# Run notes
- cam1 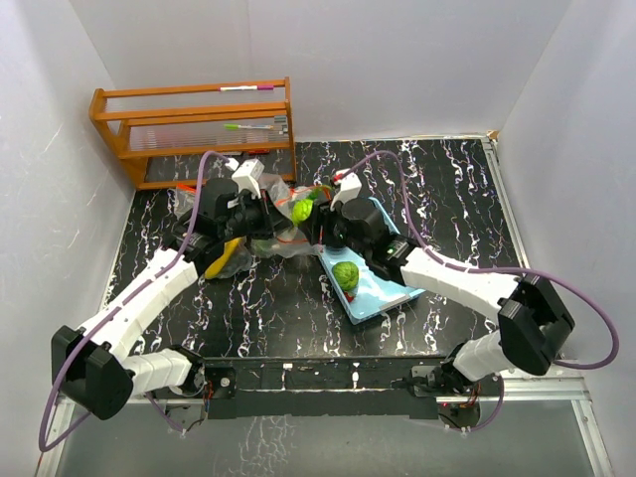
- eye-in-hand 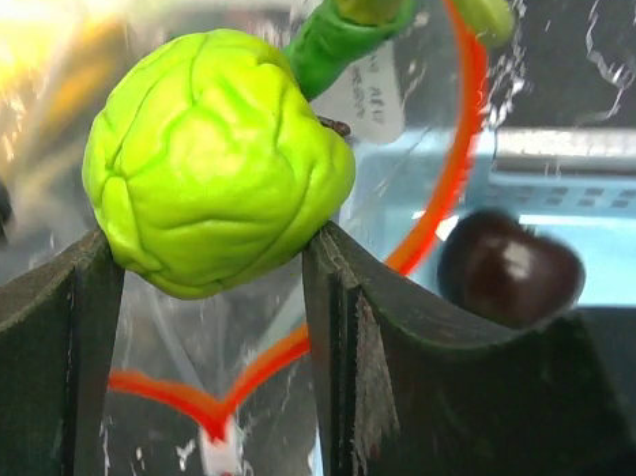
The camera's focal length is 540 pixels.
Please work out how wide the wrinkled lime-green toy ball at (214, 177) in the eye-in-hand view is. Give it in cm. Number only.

5.5

